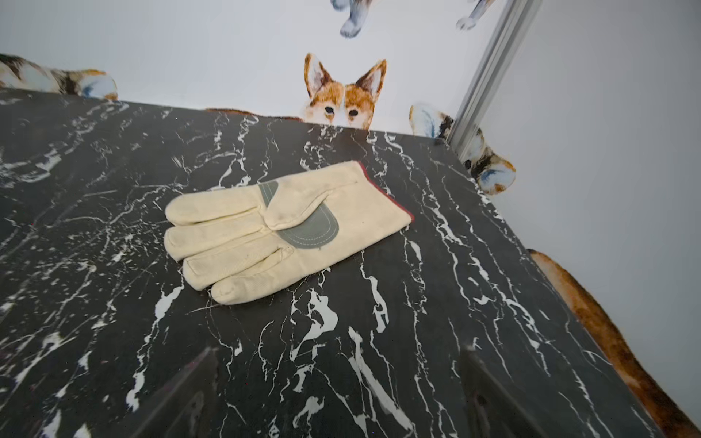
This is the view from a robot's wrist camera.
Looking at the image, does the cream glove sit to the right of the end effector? no
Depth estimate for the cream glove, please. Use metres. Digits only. 0.252
